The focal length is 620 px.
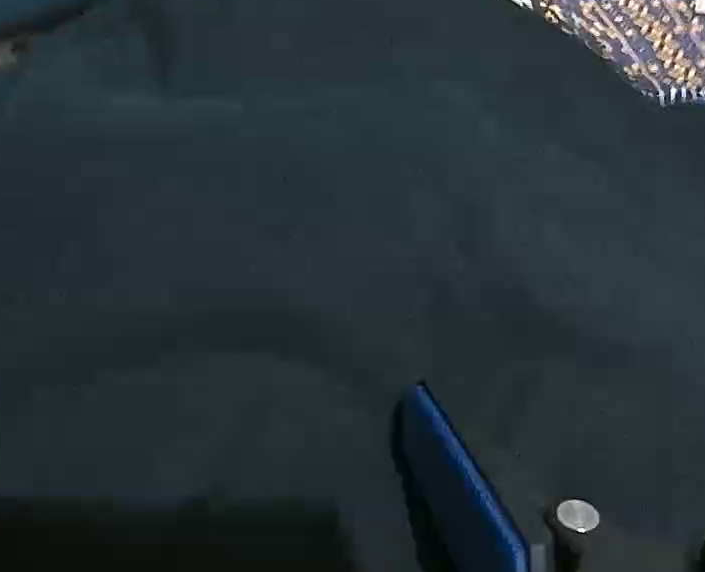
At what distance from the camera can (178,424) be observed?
117 mm

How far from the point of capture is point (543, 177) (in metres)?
0.175

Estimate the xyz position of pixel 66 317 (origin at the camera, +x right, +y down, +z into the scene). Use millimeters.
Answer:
(-63, 8, 126)

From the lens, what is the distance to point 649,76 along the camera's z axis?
14.61 inches

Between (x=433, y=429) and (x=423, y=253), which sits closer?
(x=433, y=429)

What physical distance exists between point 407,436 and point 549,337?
0.177 feet

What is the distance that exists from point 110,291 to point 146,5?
106 mm

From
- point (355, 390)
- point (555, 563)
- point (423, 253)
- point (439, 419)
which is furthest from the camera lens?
point (423, 253)

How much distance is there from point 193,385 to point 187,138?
0.066 meters

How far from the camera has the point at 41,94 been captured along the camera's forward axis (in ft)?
0.516

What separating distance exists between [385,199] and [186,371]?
6.5 centimetres

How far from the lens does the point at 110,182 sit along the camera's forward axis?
0.142 meters

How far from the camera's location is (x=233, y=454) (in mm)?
116

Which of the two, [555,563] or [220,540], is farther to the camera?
[220,540]

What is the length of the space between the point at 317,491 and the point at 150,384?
0.040 metres

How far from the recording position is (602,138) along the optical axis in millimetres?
200

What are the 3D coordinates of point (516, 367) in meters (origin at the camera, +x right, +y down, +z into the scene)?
(0.039, 0.019, 0.141)

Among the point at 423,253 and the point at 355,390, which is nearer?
the point at 355,390

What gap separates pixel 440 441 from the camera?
98mm

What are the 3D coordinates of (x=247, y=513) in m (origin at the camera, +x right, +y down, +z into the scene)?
(-0.018, 0.043, 0.110)

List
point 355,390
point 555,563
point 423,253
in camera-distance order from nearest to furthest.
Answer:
point 555,563, point 355,390, point 423,253

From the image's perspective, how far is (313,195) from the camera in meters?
0.148
